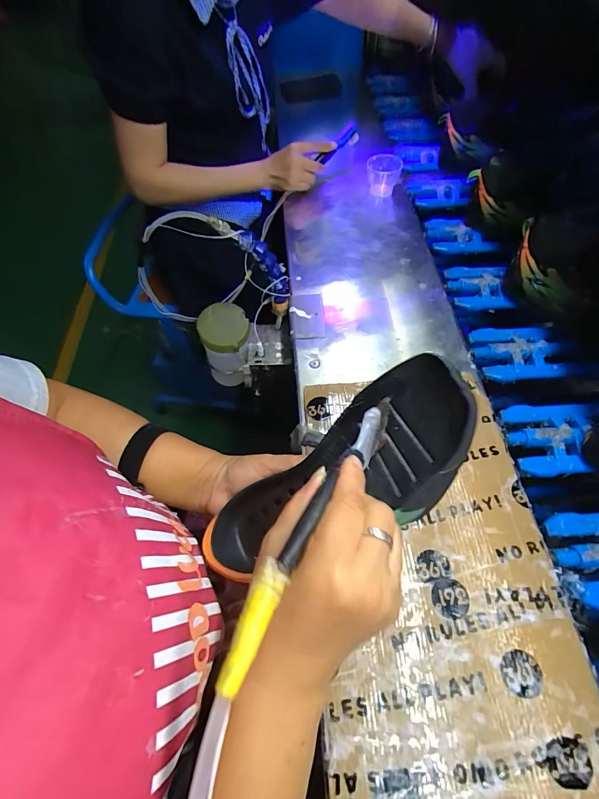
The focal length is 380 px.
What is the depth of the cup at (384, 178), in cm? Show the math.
Edges: (384, 153), (384, 198)
True size across the view ≈ 8.3 cm
Size in the image = 198 − 153 = 45 px
Distance = focal length × true size ÷ size in the image = 380 × 8.3 ÷ 45 = 70.1 cm
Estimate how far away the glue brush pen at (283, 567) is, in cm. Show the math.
Edges: (387, 399), (216, 694)
True size across the view ≈ 19.9 cm
Size in the image = √((387 − 216)² + (694 − 399)²) = 341 px
Distance = focal length × true size ÷ size in the image = 380 × 19.9 ÷ 341 = 22.2 cm
